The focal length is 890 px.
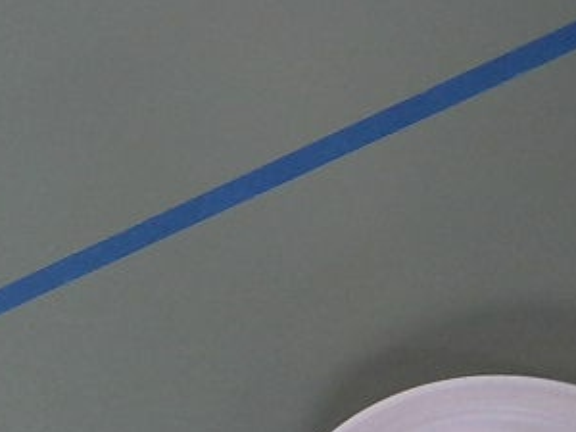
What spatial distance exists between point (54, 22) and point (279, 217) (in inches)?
4.99

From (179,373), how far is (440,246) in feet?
0.39

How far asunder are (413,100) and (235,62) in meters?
0.07

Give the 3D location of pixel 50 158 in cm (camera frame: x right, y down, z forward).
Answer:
(-10.1, -2.4, 37.4)

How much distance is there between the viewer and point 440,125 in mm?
355

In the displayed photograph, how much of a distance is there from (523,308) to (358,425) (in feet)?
0.26

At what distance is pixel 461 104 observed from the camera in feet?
1.16

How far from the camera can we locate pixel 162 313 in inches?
14.61

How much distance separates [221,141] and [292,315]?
0.08 m

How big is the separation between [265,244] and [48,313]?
0.10 m

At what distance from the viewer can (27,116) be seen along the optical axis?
375 mm

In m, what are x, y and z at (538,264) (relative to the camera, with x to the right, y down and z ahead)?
(0.097, 0.019, 0.353)

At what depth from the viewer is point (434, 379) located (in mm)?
359

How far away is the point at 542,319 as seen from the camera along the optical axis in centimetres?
35.3

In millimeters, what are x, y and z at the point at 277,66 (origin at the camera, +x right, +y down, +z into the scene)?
(-4, -61, 362)

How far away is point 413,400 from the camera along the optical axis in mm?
338

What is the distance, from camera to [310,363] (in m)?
0.36

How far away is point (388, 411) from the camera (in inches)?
13.37
